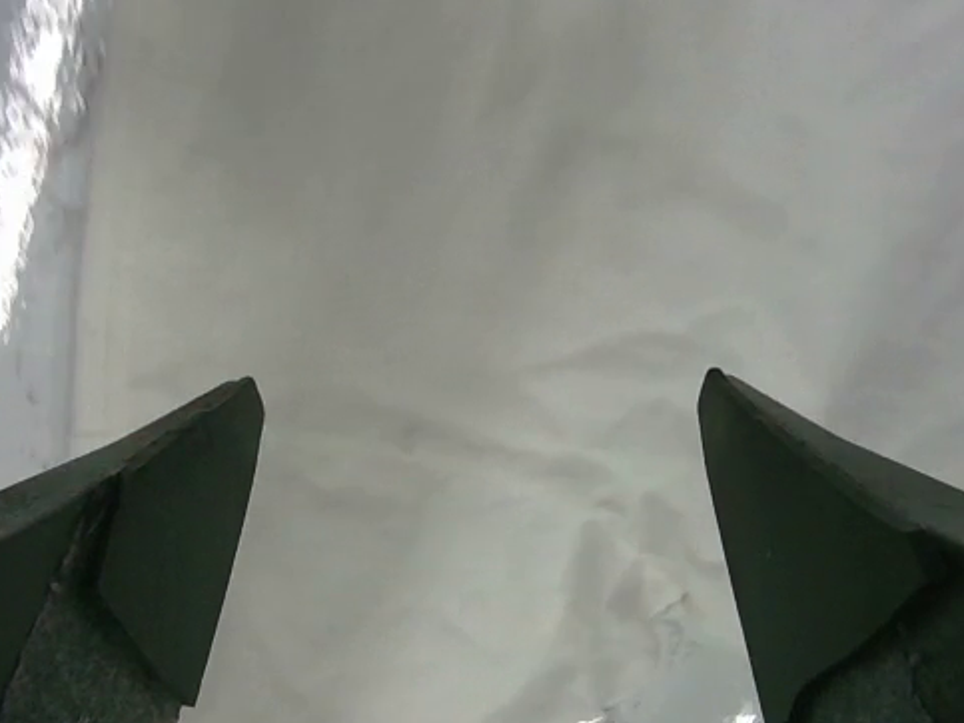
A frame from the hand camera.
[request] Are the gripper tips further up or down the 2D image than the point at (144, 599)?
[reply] up
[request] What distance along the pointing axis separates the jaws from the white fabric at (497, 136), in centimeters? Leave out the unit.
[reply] 10.2
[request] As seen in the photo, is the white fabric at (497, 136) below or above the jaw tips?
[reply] above
